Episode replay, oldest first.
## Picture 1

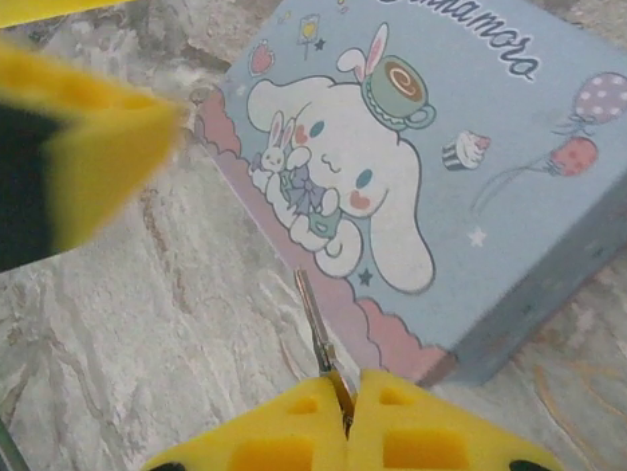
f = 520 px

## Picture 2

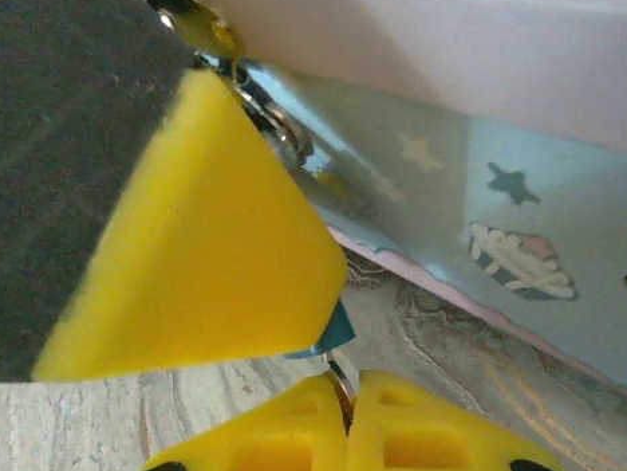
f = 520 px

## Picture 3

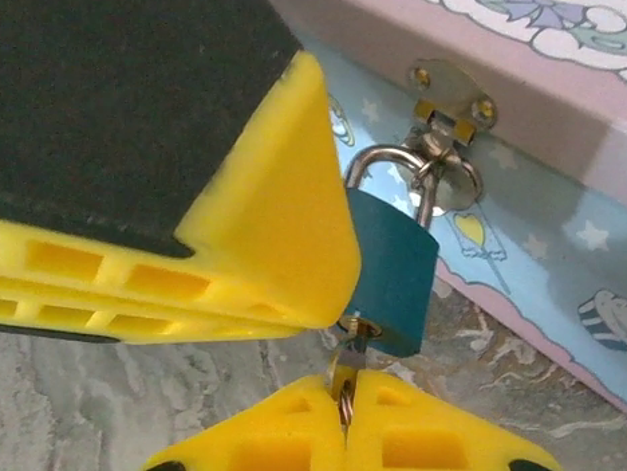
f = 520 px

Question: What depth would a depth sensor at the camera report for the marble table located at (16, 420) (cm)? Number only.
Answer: 13.5

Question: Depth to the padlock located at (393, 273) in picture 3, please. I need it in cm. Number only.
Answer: 9.6

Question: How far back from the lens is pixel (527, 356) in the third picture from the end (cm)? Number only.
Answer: 21.5

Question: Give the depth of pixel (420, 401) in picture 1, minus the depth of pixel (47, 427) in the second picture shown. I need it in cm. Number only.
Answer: -9.1

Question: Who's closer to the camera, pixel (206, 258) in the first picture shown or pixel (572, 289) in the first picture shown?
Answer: pixel (572, 289) in the first picture shown

